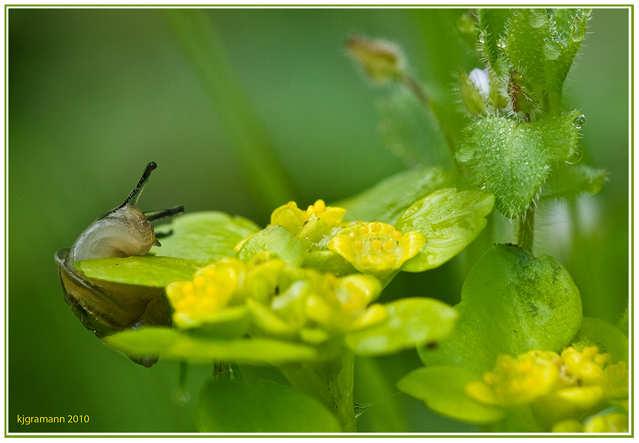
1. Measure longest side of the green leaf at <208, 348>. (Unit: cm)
1.2 cm
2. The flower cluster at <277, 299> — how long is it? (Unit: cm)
1.3 cm
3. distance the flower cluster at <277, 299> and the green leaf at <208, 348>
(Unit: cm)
0.5 cm
